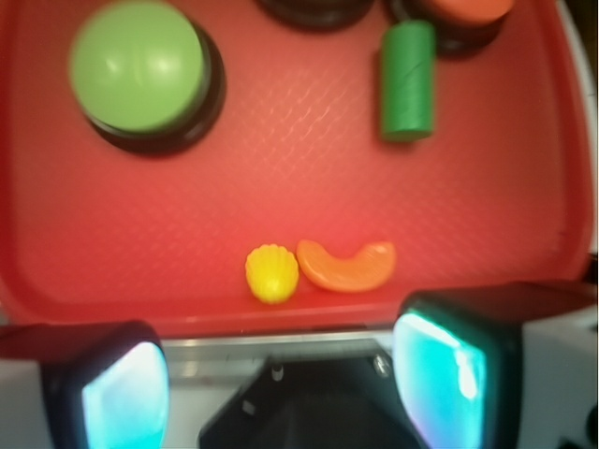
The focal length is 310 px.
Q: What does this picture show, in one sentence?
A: It shows a gripper's view of a red tray with a few colourful small objects and round black-based buttons on it.
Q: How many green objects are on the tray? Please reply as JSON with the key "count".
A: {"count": 2}
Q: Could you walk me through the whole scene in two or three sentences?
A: A red textured tray holds a pale green domed button on a black base, a green cylinder, a small ridged yellow piece and an orange crescent-shaped piece. Two more round black-based objects are partly cut off at the top, one of them with an orange top. Along the bottom edge are the dark parts of a gripper, with glowing blue-green surfaces on both sides.
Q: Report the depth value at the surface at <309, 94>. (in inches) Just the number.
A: 7.5
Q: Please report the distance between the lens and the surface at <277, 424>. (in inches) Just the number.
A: 6.4
